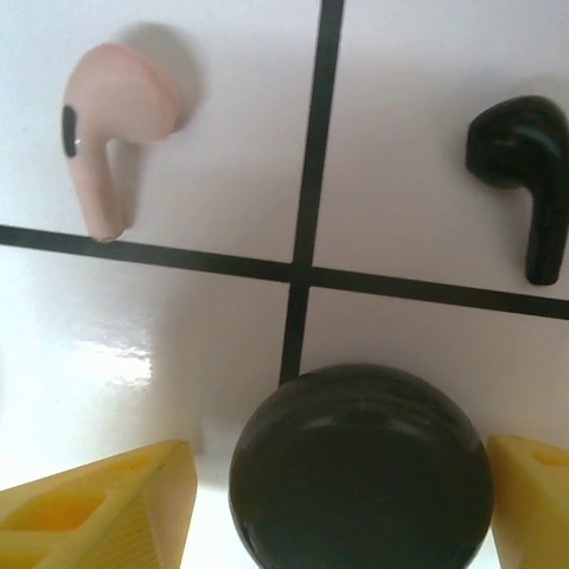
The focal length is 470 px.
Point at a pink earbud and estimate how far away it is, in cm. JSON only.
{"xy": [109, 119], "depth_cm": 7.4}
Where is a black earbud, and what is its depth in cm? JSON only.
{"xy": [526, 166], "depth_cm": 7.4}
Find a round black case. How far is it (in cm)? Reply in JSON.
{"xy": [360, 468], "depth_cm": 7.9}
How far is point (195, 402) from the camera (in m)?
0.10
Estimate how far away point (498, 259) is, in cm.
8.8
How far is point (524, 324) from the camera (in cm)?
9.1
